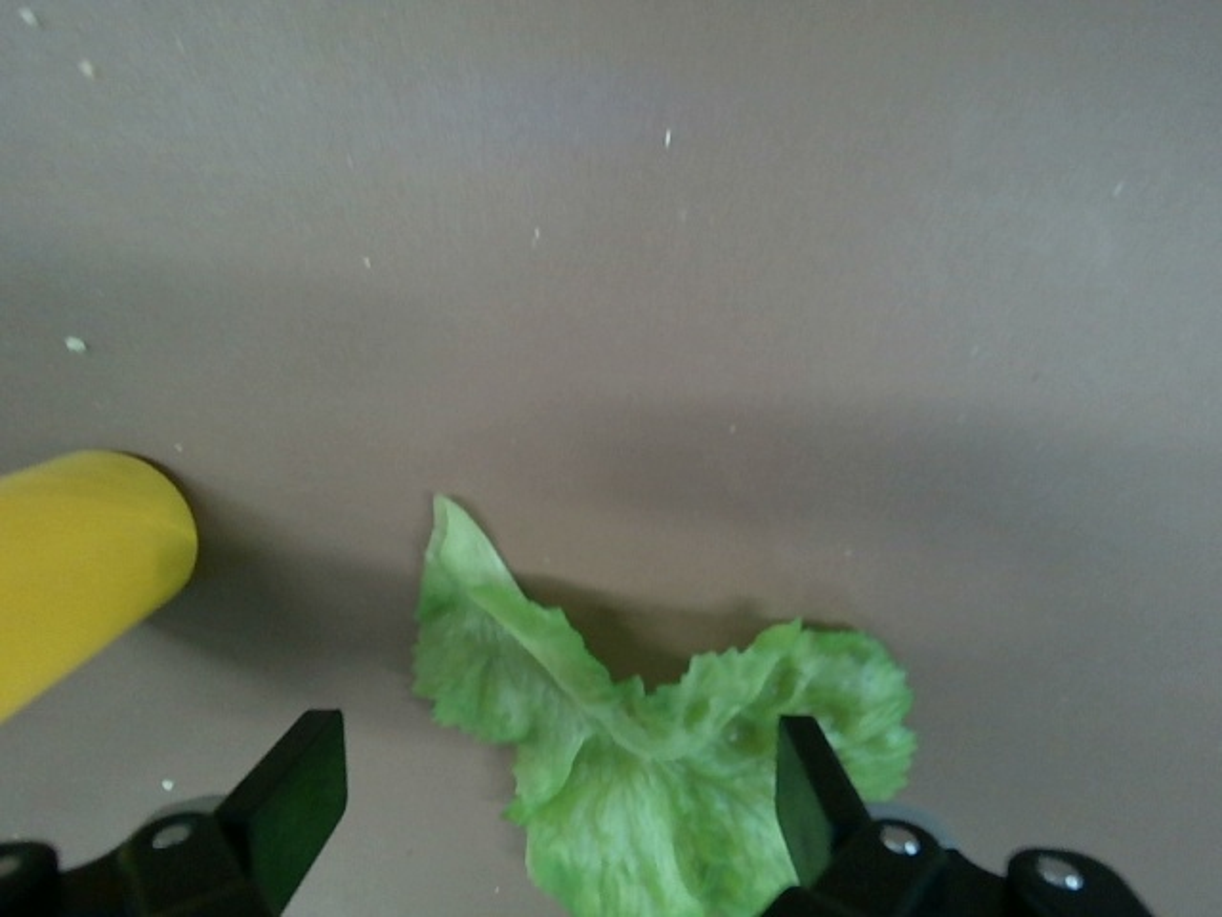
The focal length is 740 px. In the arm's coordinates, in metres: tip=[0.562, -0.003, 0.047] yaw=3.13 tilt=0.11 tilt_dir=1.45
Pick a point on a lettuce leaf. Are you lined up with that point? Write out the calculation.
Lettuce leaf: pixel (642, 803)
Going straight down, the gripper lands at: (575, 656)
Gap right in the image ≈ 0.019 m
Gap up in the image ≈ -0.051 m
Image right, in the arm's axes = (cos(yaw), sin(yaw)) = (cos(3.13), sin(3.13)) = (-1.000, 0.012)
Image up, in the arm's axes = (-sin(yaw), cos(yaw)) = (-0.012, -1.000)
Move = gap right * image right + gap up * image up = 0.019 * (-1.000, 0.012) + (-0.051) * (-0.012, -1.000) = (-0.018, 0.051) m
Goal = tip + move = (0.562, -0.003) + (-0.018, 0.051) = (0.544, 0.048) m
Length of the move = sqrt((-0.018)^2 + 0.051^2) = 0.054 m
Lined up (within 0.02 m)? 0.054 >= 0.02, so no
